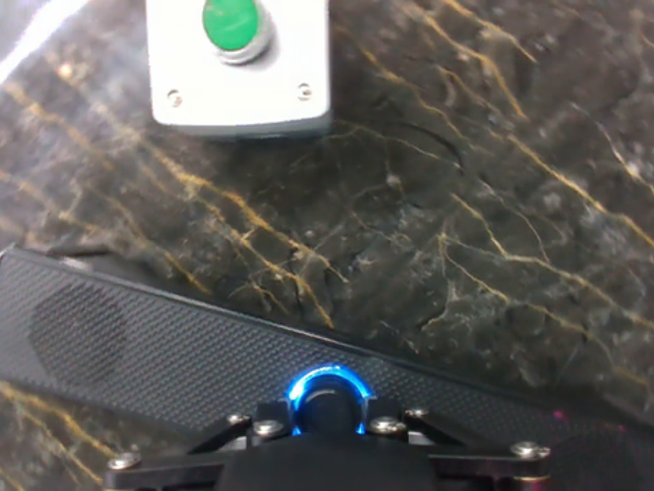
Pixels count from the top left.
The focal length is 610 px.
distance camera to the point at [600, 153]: 31 cm
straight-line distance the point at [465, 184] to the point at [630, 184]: 8 cm
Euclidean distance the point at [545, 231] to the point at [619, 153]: 5 cm
